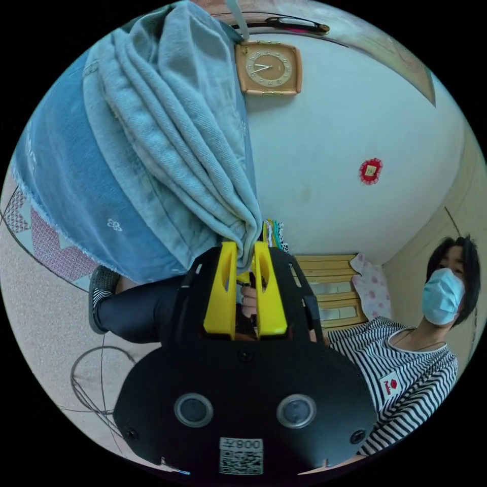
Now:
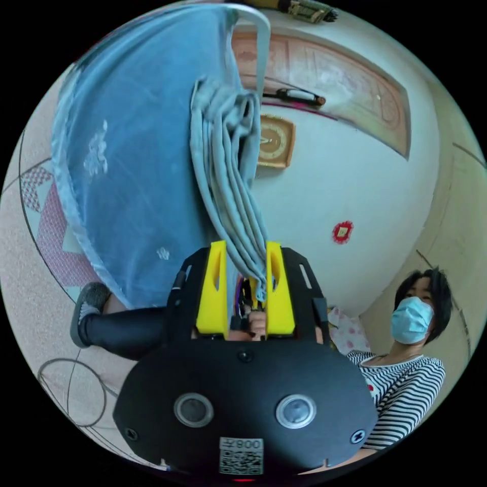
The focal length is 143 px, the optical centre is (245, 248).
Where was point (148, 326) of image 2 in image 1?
[140, 308]
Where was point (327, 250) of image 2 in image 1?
[355, 191]
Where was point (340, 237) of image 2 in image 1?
[368, 177]
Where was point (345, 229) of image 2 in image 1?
[374, 168]
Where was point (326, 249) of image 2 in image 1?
[354, 189]
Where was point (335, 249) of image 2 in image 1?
[363, 190]
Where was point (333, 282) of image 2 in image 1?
[359, 227]
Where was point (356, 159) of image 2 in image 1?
[381, 89]
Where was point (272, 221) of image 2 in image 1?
[288, 157]
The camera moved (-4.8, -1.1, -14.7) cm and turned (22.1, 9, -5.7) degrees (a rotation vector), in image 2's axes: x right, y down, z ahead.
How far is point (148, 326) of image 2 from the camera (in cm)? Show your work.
In image 1: (140, 308)
Lens distortion: too large to triangulate
Estimated depth ~ 31.6 cm
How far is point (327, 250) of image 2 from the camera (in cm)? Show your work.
In image 1: (355, 191)
Lens distortion: too large to triangulate
Estimated depth ~ 200.7 cm
